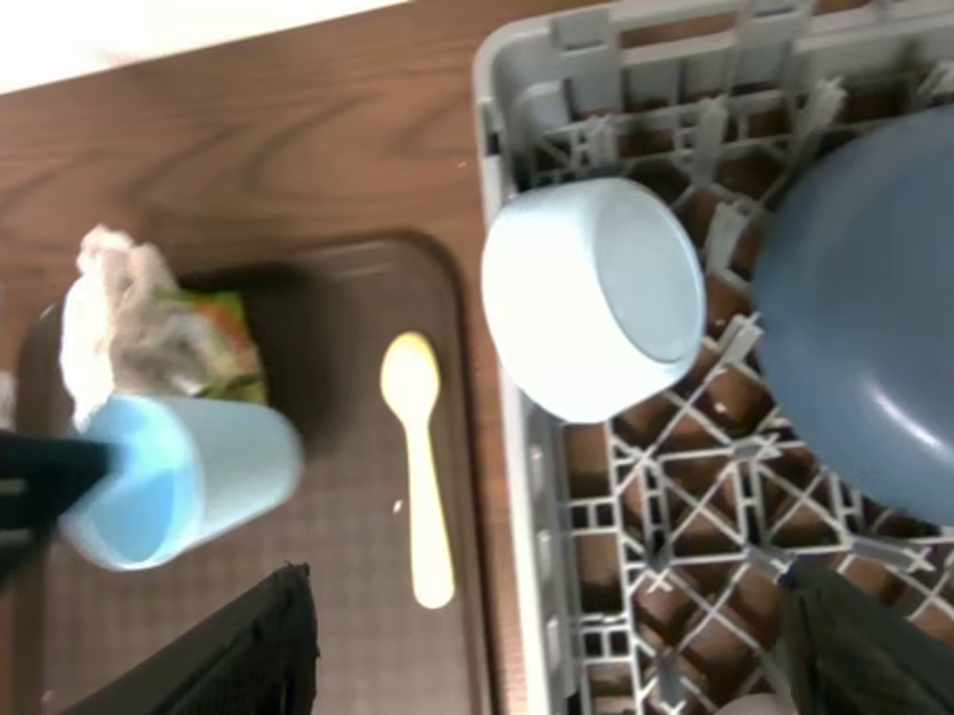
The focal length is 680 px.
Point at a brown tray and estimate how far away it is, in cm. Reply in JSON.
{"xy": [335, 300], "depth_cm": 43.0}
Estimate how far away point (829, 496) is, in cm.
35.4
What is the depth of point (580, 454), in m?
0.387
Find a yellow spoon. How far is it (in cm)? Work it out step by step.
Location: (409, 375)
Edges: (406, 333), (426, 606)
Span in the image = sqrt((426 - 406)**2 + (606 - 333)**2) = 274 px
True span ~ 16.0 cm
Distance from the camera = focal length * true span / span in the image = 680 * 16.0 / 274 = 39.7 cm
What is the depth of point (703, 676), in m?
0.359
